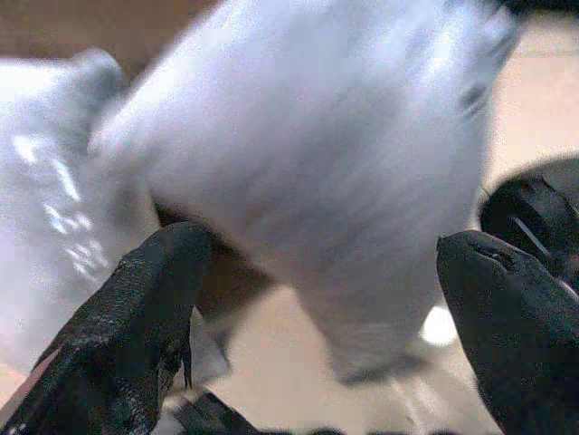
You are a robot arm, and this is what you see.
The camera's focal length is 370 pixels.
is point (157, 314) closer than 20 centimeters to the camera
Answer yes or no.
Yes

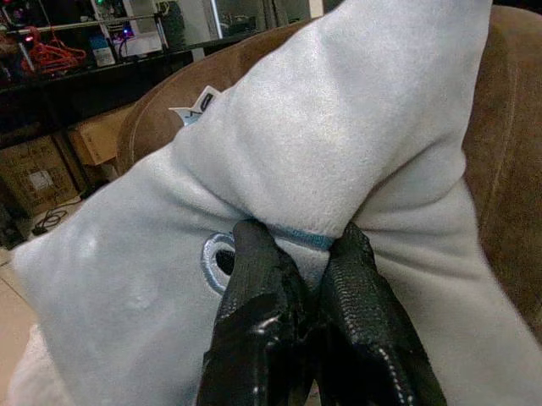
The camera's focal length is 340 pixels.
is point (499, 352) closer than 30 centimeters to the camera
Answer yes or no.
Yes

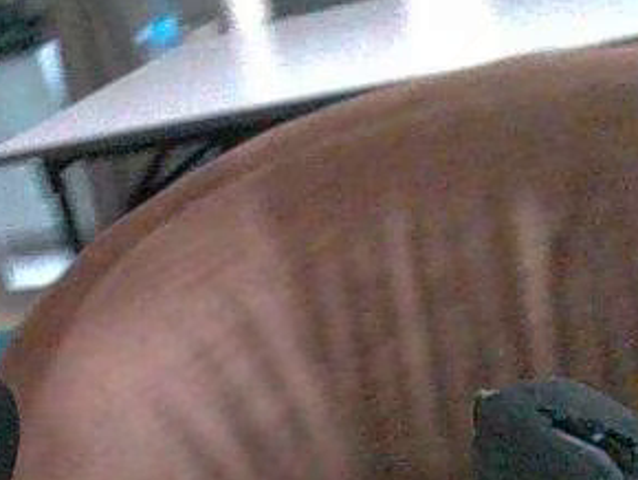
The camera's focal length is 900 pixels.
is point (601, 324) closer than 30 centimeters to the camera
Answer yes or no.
No

